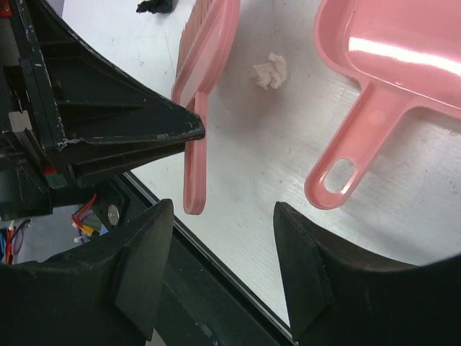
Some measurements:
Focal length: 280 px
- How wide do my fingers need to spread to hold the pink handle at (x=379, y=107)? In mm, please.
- 26 mm.
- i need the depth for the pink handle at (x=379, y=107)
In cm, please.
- 16.5 cm.
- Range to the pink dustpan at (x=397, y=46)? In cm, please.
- 18.3 cm.
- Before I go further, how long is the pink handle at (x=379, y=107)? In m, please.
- 0.081 m.
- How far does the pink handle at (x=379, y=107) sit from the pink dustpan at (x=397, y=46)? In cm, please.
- 5.2 cm.
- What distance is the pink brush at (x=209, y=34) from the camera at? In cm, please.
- 18.1 cm.
